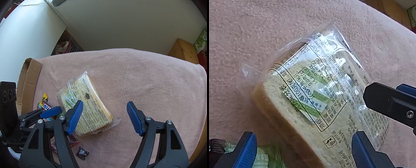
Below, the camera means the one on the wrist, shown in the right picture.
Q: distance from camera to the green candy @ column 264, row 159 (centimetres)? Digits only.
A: 12.4
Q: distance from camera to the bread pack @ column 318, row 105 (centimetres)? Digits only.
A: 11.3
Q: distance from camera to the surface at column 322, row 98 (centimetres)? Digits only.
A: 11.4
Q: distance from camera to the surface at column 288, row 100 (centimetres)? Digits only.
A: 10.9
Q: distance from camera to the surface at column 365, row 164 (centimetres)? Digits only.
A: 8.7
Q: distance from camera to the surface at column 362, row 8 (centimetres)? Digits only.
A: 22.6
